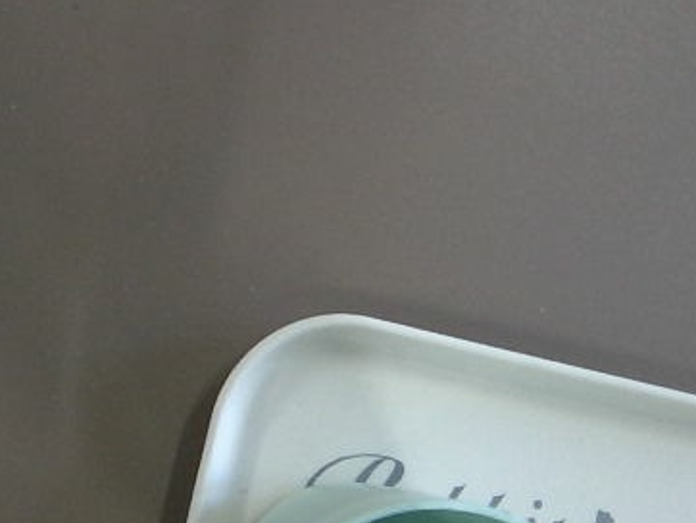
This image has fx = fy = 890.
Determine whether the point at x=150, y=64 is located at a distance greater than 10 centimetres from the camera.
yep
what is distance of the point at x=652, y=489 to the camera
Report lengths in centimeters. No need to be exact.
26 centimetres
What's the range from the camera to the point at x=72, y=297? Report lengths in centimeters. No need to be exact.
23 centimetres
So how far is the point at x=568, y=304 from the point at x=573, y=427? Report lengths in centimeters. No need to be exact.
3 centimetres
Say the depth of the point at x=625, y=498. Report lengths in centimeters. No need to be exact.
26 centimetres
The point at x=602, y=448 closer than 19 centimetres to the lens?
nope
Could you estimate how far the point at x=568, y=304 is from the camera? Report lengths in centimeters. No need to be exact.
26 centimetres
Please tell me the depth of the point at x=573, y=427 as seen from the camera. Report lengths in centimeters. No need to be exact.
26 centimetres
